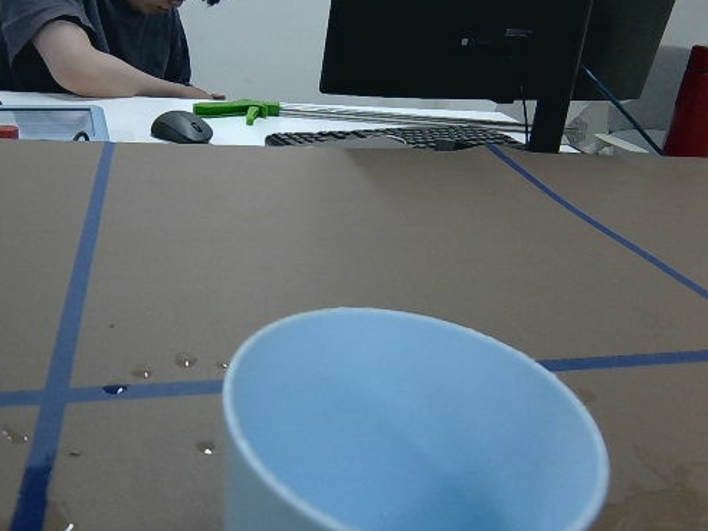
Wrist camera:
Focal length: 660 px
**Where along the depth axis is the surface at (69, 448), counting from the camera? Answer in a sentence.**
It's 10.0 in away.

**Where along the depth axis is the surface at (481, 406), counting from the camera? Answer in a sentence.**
It's 6.1 in away.

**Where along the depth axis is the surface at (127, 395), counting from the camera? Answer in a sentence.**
It's 11.3 in away.

